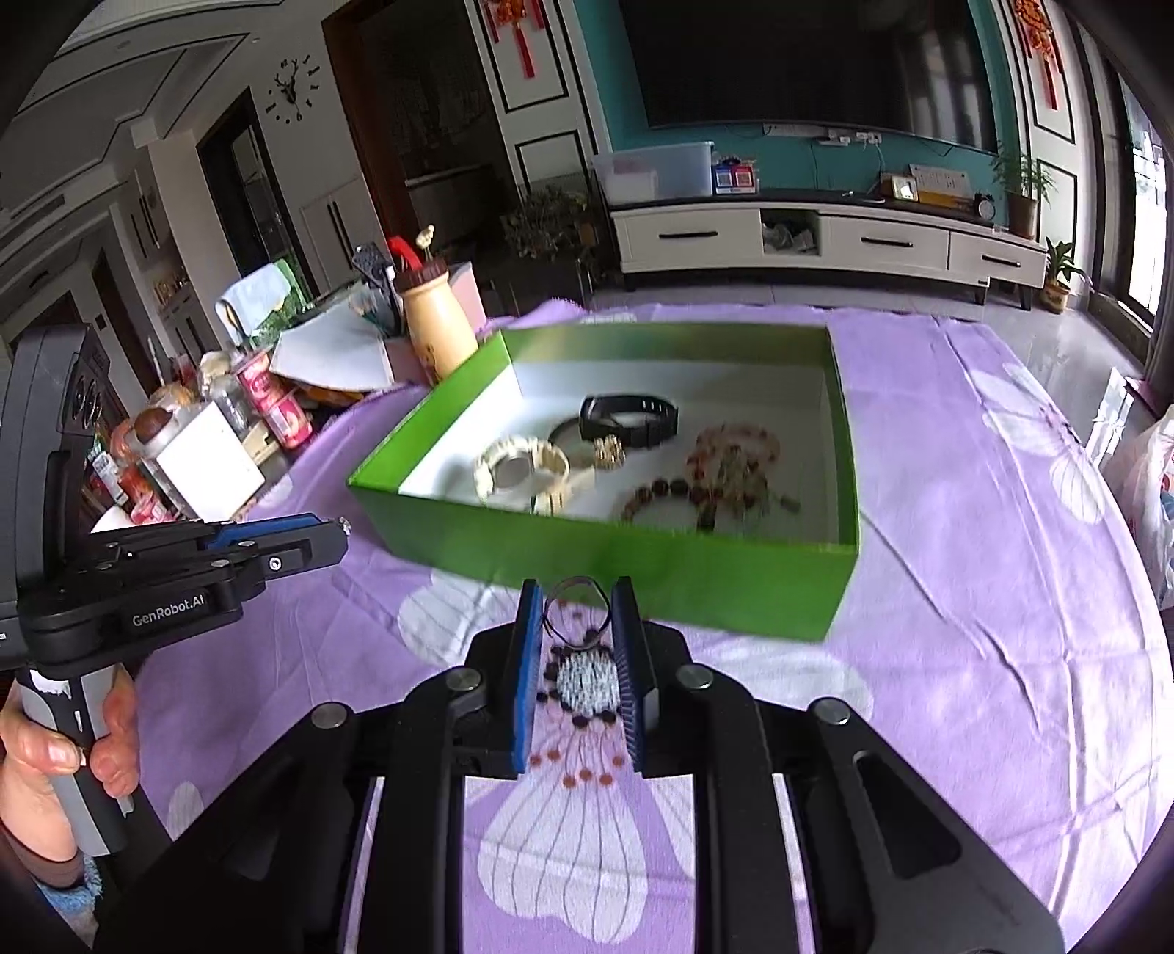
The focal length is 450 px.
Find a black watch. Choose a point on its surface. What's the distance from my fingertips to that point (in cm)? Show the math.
Where the fingertips would meet: pixel (584, 602), depth ≈ 12.9 cm
Black watch: pixel (596, 422), depth ≈ 31.6 cm
Forward = object depth − fingertip depth = 31.6 − 12.9 = 18.7 cm
Right of the fingertips ≈ 1.0 cm
Down from the fingertips ≈ -7.5 cm
Straight-line distance = √(forward² + right² + down²) = √(18.7² + 1.0² + (-7.5)²) = 20.2 cm
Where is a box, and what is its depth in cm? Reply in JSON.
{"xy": [780, 581], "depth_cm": 16.7}
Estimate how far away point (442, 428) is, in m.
0.331
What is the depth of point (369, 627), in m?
0.255
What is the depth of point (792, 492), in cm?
26.2
